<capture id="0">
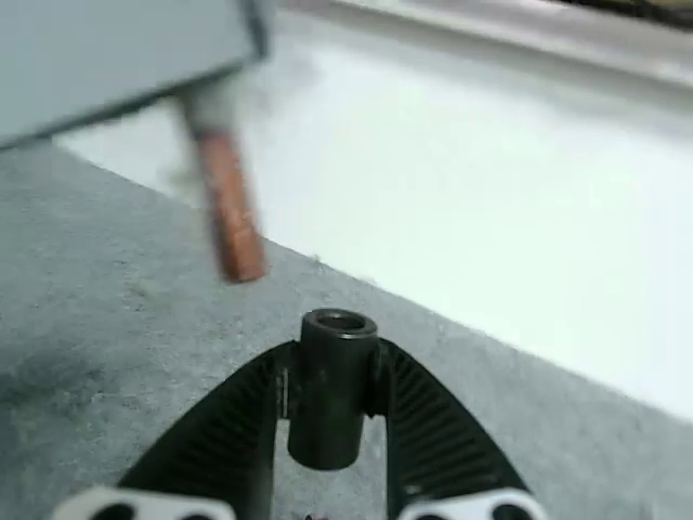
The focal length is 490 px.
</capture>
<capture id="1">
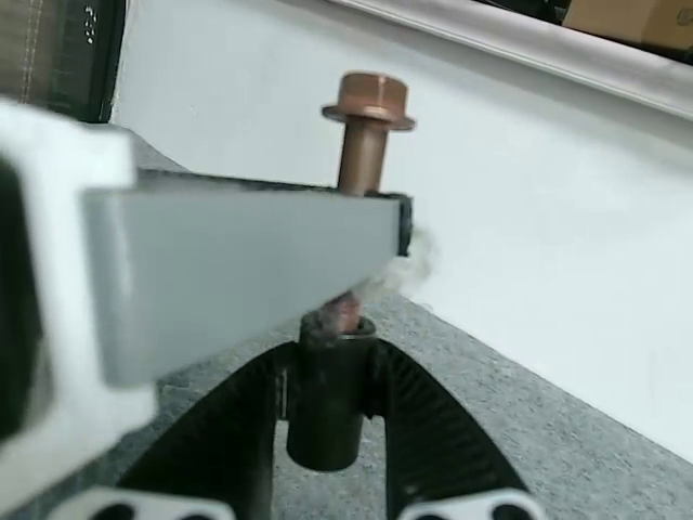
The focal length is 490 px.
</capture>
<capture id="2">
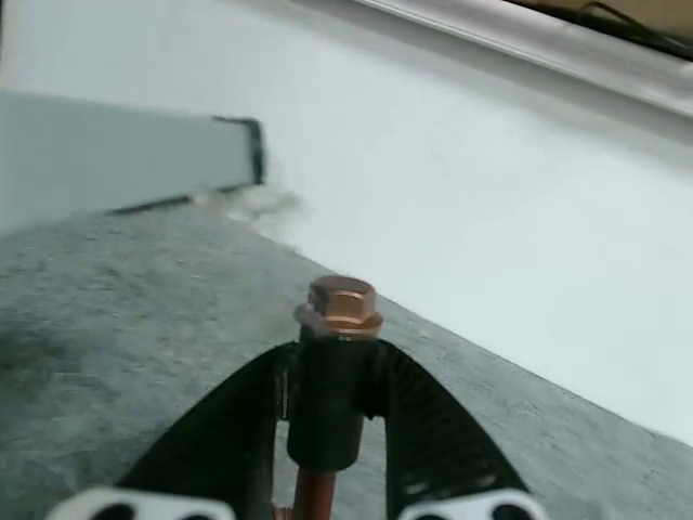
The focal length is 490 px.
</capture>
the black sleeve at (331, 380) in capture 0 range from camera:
12.0cm
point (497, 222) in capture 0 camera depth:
42.1cm
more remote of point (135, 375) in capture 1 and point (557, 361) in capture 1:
Point (557, 361) in capture 1
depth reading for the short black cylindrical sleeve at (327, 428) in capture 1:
12.0cm
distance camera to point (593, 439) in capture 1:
37.2cm
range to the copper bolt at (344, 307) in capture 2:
11.6cm
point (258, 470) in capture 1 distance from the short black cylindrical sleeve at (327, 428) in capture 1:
3.7cm
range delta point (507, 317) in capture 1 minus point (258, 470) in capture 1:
35.8cm
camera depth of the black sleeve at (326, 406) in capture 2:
11.9cm
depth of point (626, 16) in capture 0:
31.5cm
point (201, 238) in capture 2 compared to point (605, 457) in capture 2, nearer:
Point (605, 457) in capture 2
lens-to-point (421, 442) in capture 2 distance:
9.2cm
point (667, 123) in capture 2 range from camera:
35.1cm
